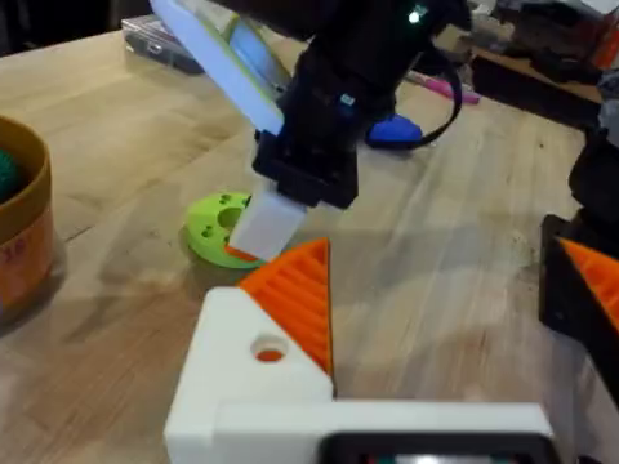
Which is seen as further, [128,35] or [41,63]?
[128,35]

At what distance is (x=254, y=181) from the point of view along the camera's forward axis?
511 millimetres

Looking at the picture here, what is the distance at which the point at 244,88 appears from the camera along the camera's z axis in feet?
0.847

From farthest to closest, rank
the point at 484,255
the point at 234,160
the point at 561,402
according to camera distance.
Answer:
the point at 234,160 > the point at 484,255 > the point at 561,402

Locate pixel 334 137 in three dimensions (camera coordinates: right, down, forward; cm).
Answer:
(1.4, -5.3, 26.4)

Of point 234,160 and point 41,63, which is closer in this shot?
point 234,160

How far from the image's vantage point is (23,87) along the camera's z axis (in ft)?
1.872

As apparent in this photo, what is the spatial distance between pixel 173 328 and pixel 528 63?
6.261 feet

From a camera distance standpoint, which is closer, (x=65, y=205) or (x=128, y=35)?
(x=65, y=205)

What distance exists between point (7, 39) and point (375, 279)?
286.7 centimetres

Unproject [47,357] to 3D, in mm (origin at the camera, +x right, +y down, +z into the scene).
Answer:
(-166, 80, 304)

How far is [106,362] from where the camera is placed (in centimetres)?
30.9

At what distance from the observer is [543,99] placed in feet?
5.818

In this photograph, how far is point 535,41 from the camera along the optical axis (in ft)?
6.074

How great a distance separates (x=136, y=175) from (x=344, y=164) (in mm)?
277

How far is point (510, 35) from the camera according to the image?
1874mm

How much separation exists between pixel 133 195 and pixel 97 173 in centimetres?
4.9

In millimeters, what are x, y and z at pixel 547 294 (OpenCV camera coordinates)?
(222, 58, 428)

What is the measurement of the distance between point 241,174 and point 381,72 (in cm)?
29.6

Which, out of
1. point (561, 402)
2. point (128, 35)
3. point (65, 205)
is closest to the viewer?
point (561, 402)

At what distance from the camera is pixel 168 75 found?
2.231ft

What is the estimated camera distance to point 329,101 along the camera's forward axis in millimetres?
249

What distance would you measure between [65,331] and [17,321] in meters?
0.031
